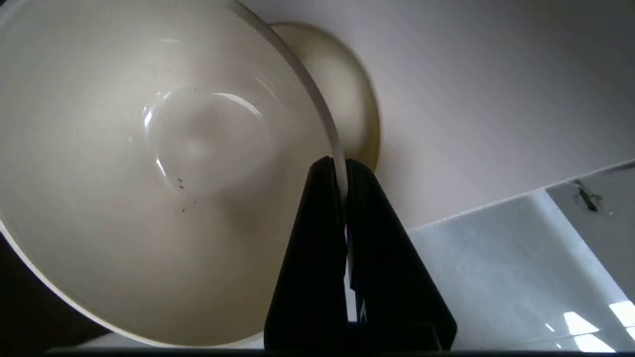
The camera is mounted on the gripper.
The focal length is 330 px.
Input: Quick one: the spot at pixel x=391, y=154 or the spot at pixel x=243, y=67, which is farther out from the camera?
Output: the spot at pixel x=391, y=154
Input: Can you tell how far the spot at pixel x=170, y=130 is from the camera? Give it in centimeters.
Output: about 18.6 centimetres
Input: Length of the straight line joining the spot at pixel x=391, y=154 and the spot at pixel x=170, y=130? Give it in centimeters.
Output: about 13.5 centimetres
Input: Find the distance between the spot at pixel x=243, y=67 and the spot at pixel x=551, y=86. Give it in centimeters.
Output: about 16.5 centimetres
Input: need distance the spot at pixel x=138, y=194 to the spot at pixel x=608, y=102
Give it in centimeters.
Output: about 25.7 centimetres
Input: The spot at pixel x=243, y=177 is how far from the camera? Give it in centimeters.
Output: about 18.4 centimetres
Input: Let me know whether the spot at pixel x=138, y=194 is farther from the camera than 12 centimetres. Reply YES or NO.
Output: YES
